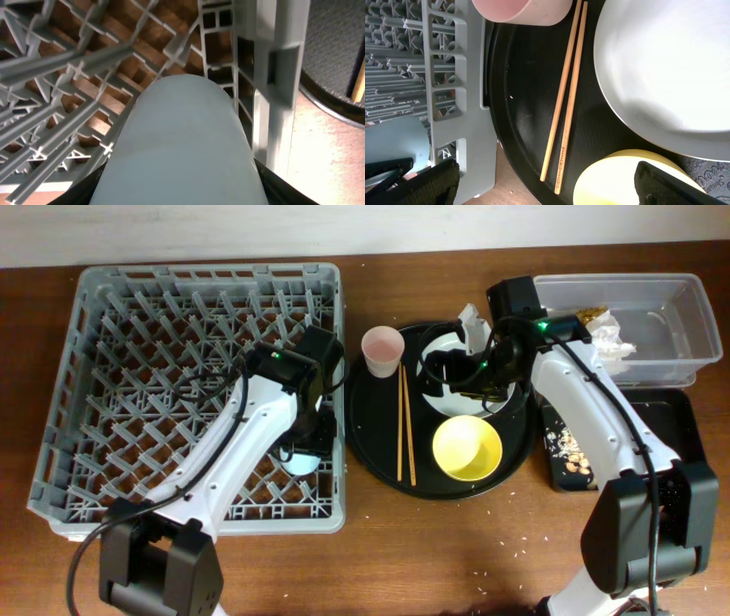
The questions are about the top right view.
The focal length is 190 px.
Is the chopsticks at pixel (x=571, y=98) to your left, gripper-wise? Answer yes or no.

No.

How far must the jaws travel forward to reach the level of the chopsticks at pixel (x=571, y=98)? In mm, please.

129mm.

